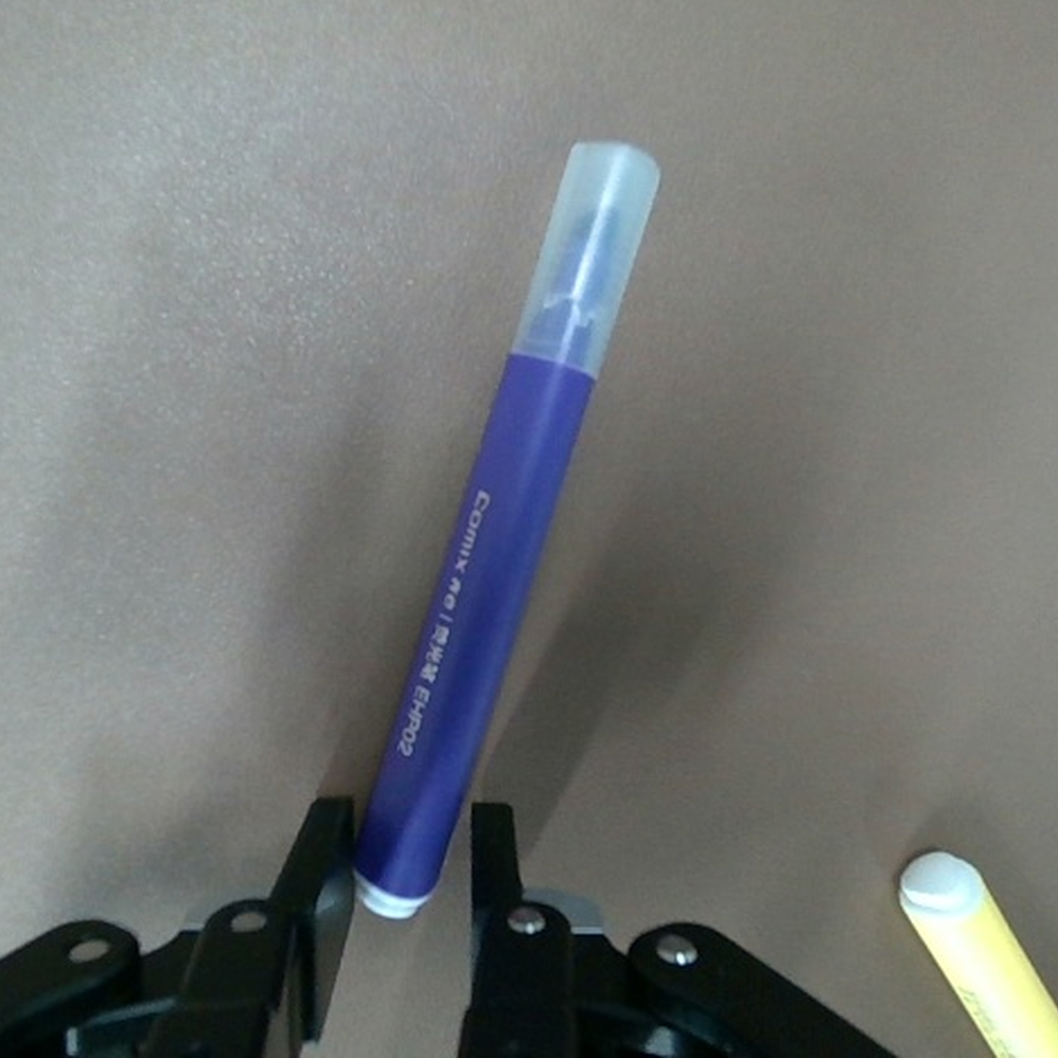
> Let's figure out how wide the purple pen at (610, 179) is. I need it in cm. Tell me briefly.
1.4 centimeters
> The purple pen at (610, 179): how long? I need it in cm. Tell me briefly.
It's about 13.1 centimeters long.
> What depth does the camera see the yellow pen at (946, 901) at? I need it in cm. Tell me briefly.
16.5 centimeters, roughly.
